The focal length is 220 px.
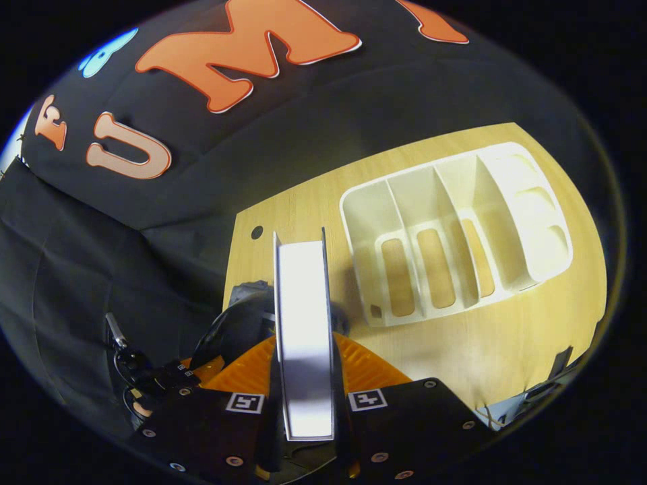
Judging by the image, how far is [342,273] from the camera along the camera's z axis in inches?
20.02

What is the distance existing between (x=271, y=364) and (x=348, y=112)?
20.88 inches

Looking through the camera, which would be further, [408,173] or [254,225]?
[254,225]

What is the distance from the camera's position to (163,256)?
0.91 meters

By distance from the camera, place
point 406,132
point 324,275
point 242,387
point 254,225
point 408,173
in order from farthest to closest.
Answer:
point 254,225 → point 406,132 → point 408,173 → point 324,275 → point 242,387

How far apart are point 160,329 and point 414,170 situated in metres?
1.37

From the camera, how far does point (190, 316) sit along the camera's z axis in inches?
41.01

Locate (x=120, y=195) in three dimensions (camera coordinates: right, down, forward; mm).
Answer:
(-775, -221, 538)

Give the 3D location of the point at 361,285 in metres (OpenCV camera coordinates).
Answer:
(0.058, 0.073, 0.315)

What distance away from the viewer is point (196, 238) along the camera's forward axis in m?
0.94

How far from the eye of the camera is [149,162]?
44.5 cm

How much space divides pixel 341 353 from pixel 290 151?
563 millimetres

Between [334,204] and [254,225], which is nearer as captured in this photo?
[334,204]

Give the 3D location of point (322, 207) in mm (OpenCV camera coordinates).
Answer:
(-2, -117, 626)

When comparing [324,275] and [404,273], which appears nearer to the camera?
[324,275]

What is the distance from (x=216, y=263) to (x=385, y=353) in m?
0.91

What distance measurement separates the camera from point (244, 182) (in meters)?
0.64

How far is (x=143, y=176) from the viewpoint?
0.49 m

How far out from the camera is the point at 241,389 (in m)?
0.07

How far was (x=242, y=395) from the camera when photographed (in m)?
0.06

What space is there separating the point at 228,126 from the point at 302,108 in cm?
18.0

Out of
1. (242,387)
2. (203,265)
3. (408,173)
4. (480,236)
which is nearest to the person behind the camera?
(242,387)

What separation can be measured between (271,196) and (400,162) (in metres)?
0.46
